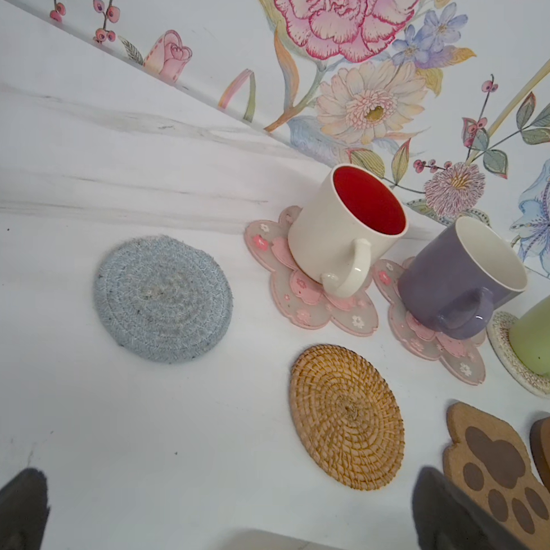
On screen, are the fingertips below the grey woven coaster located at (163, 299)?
Yes.
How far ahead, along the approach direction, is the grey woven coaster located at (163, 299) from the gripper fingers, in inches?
The grey woven coaster located at (163, 299) is 7.4 in ahead.
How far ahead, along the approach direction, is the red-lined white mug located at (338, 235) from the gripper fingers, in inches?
The red-lined white mug located at (338, 235) is 9.7 in ahead.
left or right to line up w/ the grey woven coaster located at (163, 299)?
I'd say left.
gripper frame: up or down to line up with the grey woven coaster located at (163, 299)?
In the gripper's frame, pointing straight at the grey woven coaster located at (163, 299) requires the gripper to move down.
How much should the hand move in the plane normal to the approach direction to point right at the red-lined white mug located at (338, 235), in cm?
To line the gripper up with the red-lined white mug located at (338, 235) in its own frame, it should move 9.7 cm to the right and 3.0 cm down.
